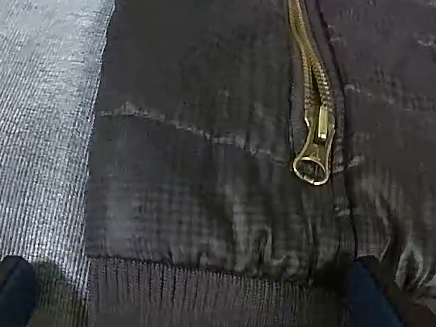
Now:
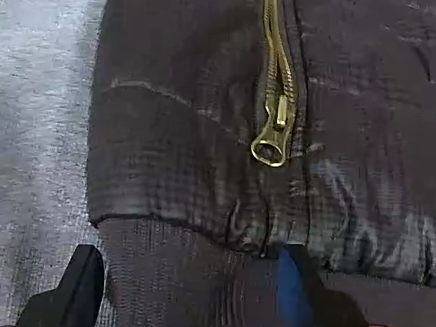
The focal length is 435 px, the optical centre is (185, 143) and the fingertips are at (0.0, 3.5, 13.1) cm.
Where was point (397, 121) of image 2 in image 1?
[432, 129]
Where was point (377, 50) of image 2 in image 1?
[404, 55]
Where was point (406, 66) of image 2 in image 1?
[428, 74]
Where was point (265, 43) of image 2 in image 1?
[295, 49]
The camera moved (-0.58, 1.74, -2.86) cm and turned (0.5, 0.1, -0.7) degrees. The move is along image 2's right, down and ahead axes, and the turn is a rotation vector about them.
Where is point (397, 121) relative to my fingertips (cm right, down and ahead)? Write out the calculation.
Match in image 1: (432, 129)
Lens distortion: too large to triangulate
Depth by eye ~ 15.2 cm
Right of the camera ~ 8.1 cm
Down from the camera ~ -0.8 cm
Offset = (right, down, depth) - fingertips = (8.1, -0.8, 15.2) - (0.0, 3.5, 13.1) = (8.1, -4.3, 2.1) cm
Is that point where the fingertips would close? no
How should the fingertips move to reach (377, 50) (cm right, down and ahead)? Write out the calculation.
Match in image 1: (404, 55)
Lens distortion: too large to triangulate
Depth by eye ~ 17.6 cm
Right of the camera ~ 8.5 cm
Down from the camera ~ -4.1 cm
Offset = (right, down, depth) - fingertips = (8.5, -4.1, 17.6) - (0.0, 3.5, 13.1) = (8.5, -7.6, 4.5) cm
Is that point where the fingertips would close? no
